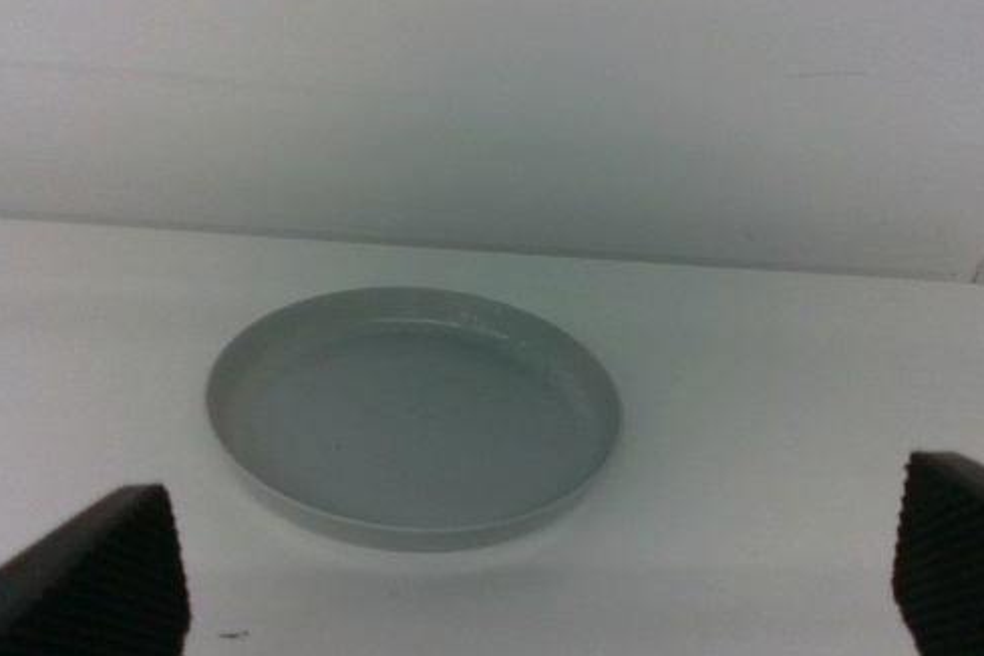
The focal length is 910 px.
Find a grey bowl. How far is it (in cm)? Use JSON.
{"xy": [417, 411], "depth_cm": 43.3}
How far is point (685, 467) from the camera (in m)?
0.422
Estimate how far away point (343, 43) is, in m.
0.570
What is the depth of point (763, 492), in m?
0.415
